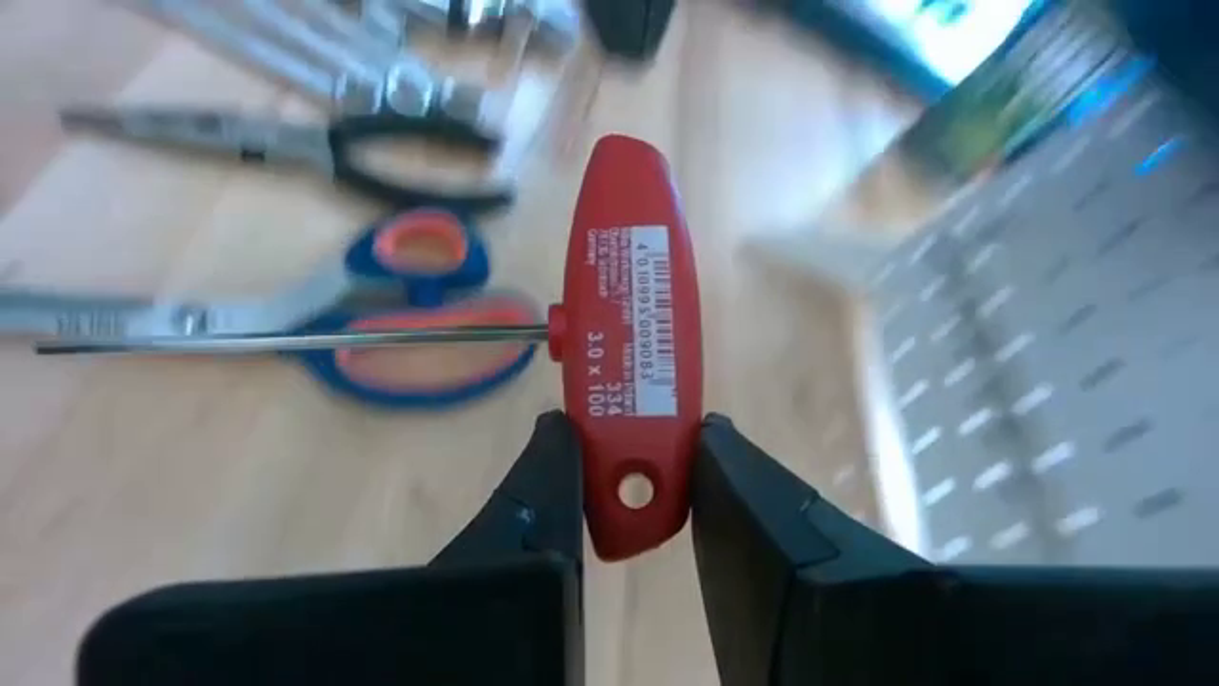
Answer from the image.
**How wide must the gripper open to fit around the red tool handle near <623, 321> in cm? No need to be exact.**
around 3 cm

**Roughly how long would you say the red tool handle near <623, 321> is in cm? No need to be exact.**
around 8 cm

